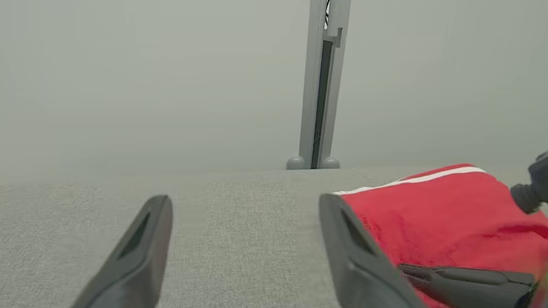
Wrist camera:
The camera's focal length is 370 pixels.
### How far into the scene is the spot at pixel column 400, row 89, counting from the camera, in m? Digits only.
0.791

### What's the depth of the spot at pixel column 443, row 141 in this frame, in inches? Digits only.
33.5

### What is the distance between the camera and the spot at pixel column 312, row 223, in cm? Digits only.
35.5

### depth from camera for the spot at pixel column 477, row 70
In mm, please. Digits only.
787

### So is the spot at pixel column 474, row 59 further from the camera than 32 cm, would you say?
yes

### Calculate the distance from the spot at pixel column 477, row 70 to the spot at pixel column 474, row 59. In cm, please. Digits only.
2.5

